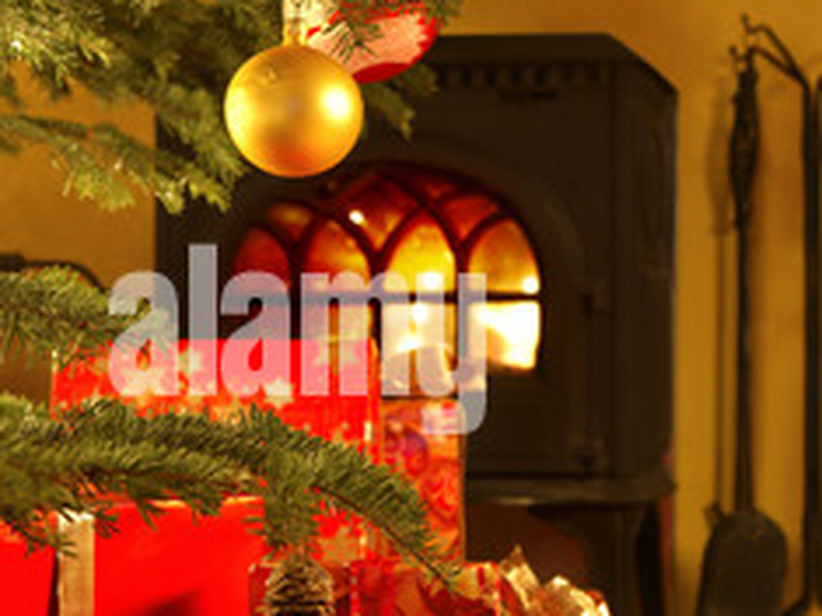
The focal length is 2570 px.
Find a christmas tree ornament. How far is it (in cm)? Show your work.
Position in the image: (295, 110)
Edges: (250, 61), (341, 159)
Size in the image = √((341 - 250)² + (159 - 61)²) = 134 px
Physical size ≈ 6.5 cm
Depth = focal length · physical size / size in the image = 2570 · 6.5 / 134 = 124.7 cm
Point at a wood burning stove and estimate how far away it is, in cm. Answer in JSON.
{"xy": [550, 288], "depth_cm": 252.2}
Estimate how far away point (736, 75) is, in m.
2.802
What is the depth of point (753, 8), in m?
2.807
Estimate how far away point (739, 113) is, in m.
2.760
